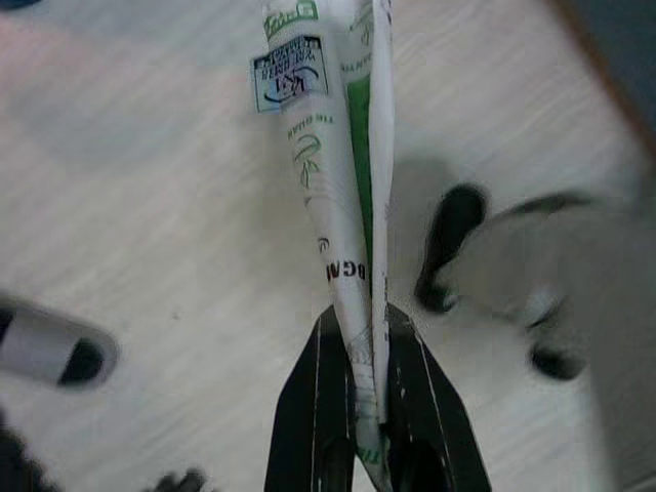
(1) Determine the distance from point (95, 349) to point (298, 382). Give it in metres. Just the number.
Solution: 0.638
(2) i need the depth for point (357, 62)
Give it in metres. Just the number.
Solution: 0.100
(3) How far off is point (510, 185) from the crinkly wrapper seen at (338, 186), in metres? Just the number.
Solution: 0.553
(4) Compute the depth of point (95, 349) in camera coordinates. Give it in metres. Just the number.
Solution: 0.603
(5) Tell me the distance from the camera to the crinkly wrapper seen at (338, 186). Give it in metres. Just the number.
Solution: 0.083
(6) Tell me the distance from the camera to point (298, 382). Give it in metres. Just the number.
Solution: 0.073
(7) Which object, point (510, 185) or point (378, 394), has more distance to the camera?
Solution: point (510, 185)
